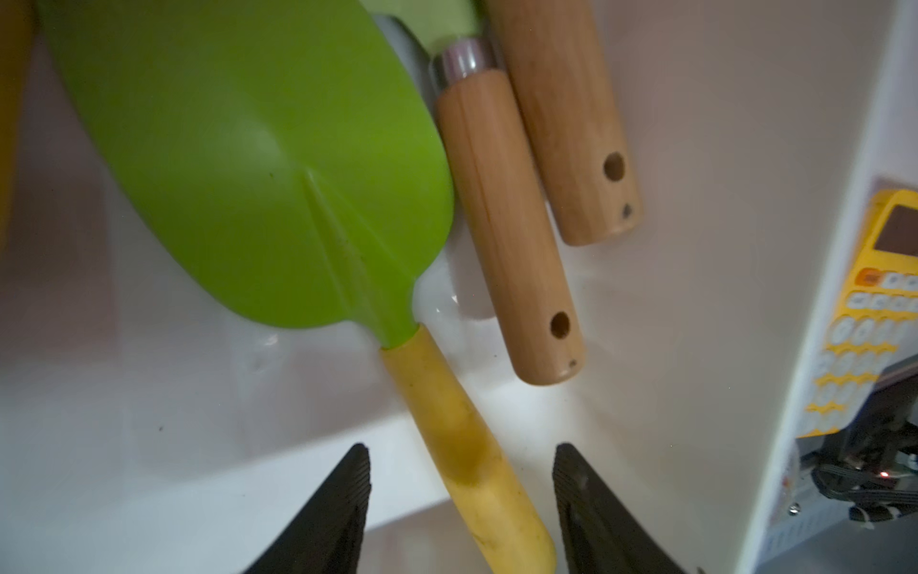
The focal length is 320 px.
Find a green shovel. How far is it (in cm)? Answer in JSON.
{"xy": [258, 164], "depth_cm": 8.0}
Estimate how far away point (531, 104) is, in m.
0.080
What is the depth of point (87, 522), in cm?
9.7
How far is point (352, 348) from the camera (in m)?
0.106
